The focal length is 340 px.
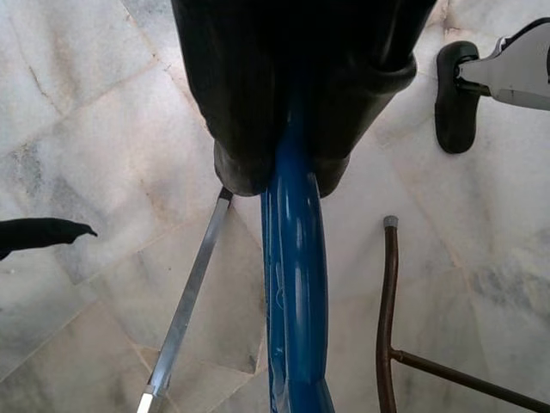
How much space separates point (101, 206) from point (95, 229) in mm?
42

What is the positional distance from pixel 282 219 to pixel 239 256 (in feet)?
1.844

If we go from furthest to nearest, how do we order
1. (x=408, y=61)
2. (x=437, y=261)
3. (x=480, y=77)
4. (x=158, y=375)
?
(x=437, y=261)
(x=480, y=77)
(x=158, y=375)
(x=408, y=61)

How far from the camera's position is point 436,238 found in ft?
2.056

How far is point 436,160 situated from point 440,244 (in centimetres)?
15.3

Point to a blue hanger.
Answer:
(296, 292)

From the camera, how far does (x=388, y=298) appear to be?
0.518 m

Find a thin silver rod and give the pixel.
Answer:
(185, 292)

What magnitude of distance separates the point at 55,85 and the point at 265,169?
677 millimetres

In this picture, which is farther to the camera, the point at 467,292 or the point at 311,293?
the point at 467,292

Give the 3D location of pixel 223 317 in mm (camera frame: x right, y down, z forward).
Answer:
(-96, 194, 634)

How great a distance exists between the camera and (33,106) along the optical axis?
1.970ft

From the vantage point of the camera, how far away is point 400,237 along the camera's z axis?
0.624 meters

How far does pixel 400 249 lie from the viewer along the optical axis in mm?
626

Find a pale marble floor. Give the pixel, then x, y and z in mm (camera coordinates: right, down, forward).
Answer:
(78, 95), at (-346, -205, 599)

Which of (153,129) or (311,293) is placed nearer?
(311,293)

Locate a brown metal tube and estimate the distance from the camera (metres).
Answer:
(388, 292), 0.522 metres

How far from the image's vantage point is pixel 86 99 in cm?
60.0

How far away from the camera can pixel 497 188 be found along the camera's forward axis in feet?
2.047

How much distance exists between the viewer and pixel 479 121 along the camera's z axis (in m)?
0.613

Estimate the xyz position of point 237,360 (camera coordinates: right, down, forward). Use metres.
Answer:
(-0.072, 0.277, 0.642)
